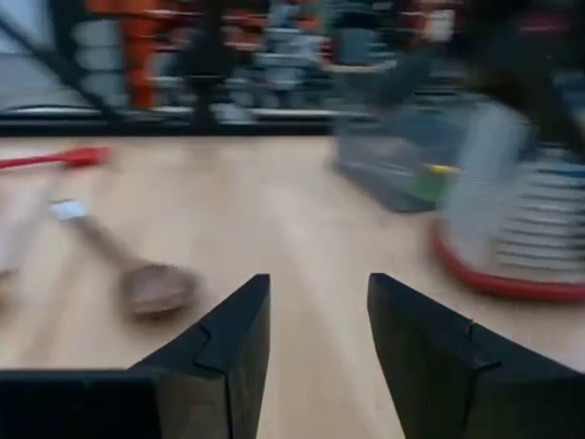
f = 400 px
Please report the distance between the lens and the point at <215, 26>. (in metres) The depth is 0.567 metres.
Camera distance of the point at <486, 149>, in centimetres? Its depth is about 31.7 centimetres.
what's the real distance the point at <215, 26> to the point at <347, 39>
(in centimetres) Roughly 180.4 centimetres.
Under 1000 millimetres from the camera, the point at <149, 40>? No.
